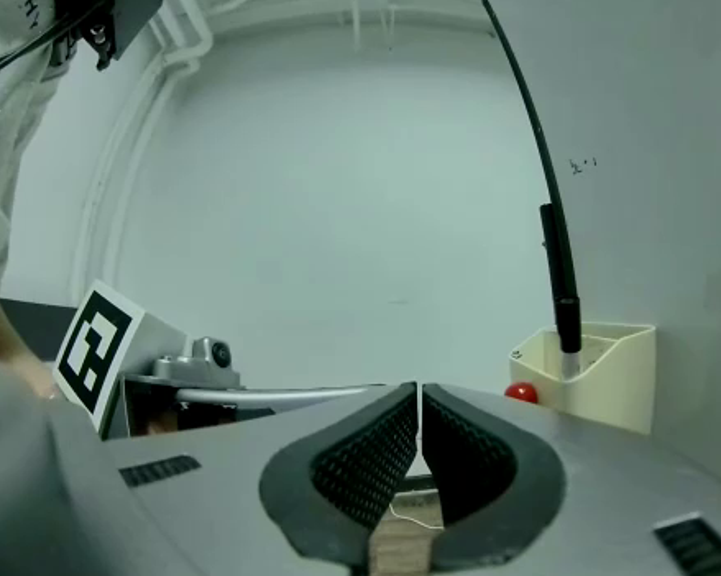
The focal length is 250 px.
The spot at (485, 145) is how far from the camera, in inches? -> 55.8 in
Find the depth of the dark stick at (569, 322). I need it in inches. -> 5.5 in
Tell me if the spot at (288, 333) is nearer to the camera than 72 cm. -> no
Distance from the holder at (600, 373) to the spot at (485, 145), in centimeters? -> 180.5 cm
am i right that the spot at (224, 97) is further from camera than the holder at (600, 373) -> yes
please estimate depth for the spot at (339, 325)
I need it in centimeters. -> 139.5 cm
